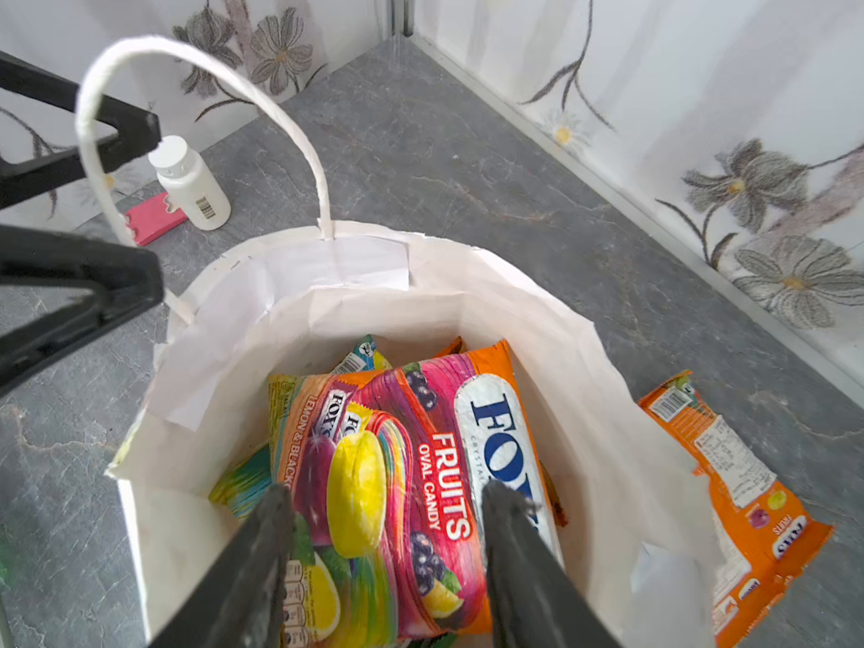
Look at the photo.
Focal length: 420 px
If a tool sweeps the orange packet at (772,539) leftward in the camera image, does the orange packet at (772,539) get closer to the small white bottle at (188,182)?
Yes.
Which half of a mirrored copy of this photo contains the small white bottle at (188,182), left or right?
Right.
Was the camera aimed too far right to have the orange packet at (772,539) centred?
No.
